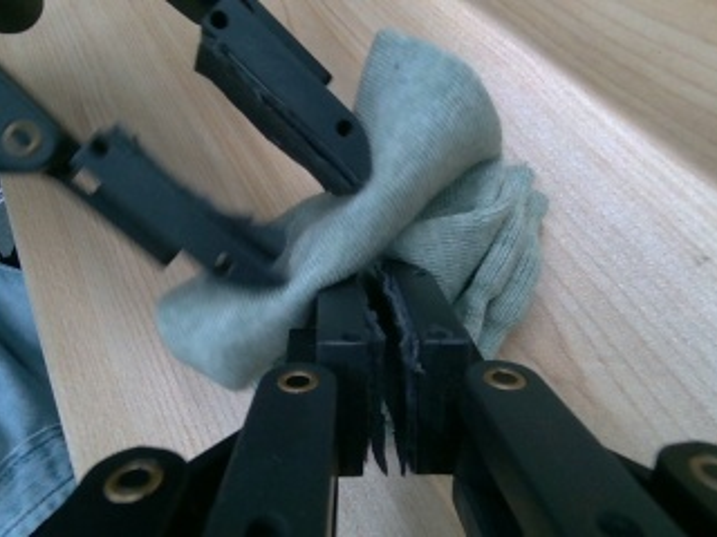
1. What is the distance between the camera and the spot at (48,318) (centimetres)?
about 15.3 centimetres
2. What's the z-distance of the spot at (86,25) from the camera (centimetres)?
about 20.8 centimetres
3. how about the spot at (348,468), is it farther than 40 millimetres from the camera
yep
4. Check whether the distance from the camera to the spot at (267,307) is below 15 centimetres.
yep
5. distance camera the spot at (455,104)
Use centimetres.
about 7.9 centimetres
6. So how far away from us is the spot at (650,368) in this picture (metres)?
about 0.105 metres
